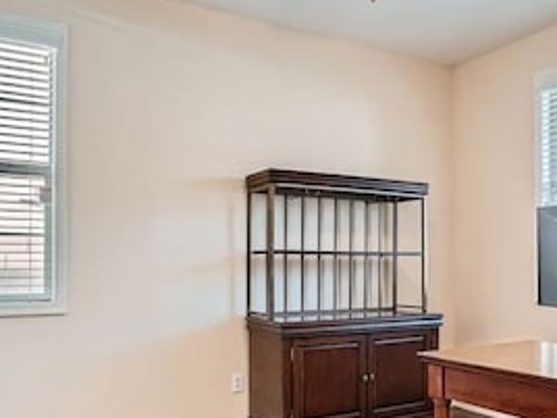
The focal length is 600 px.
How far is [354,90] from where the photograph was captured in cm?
454

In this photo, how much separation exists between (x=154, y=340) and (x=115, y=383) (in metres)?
0.33

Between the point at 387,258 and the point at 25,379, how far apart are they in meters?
2.55

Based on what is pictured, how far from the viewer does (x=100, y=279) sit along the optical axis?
3623mm

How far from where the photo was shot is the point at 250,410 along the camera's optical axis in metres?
3.92

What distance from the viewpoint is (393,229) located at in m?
4.56

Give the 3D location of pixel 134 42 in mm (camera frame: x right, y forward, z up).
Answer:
(-846, 3836, 987)

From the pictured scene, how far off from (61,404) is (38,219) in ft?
3.44

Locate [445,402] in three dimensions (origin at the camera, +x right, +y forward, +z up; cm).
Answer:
(71, 239, -82)

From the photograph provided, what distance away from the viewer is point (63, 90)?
3.64 m

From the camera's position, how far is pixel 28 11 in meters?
3.61

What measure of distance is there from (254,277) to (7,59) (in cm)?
190

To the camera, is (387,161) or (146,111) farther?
(387,161)

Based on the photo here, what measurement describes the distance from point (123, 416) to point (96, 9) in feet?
7.89

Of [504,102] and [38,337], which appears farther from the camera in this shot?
[504,102]

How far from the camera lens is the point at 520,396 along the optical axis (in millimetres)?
2024

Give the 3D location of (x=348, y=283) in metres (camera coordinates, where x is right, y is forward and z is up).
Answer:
(0.53, 4.37, -0.56)

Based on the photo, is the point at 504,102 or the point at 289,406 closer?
the point at 289,406

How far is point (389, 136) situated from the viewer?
467cm

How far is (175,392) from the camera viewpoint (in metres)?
3.75

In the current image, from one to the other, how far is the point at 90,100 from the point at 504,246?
9.77 ft
